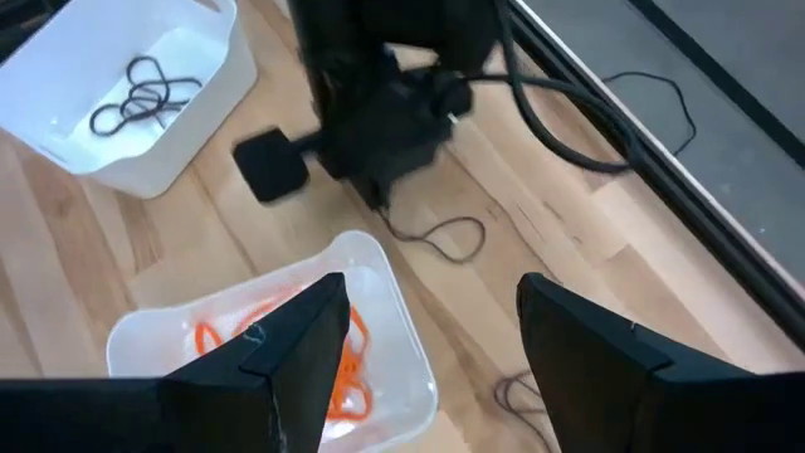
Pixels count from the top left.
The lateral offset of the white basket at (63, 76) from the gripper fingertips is 32.3 cm to the left.
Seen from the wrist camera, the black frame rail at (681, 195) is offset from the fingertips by 24.0 cm to the right.
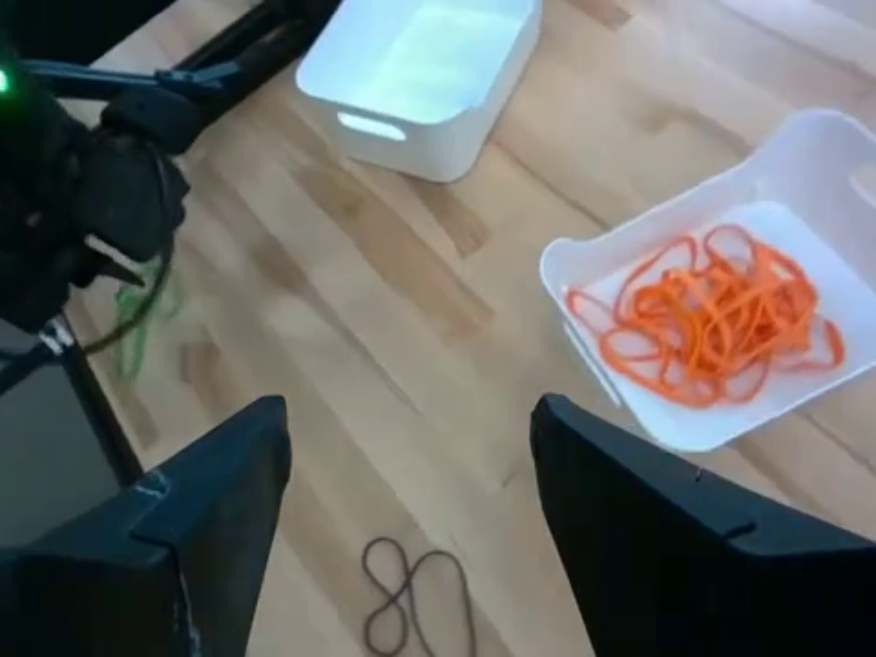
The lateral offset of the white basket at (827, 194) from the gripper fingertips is 27.5 cm to the right.
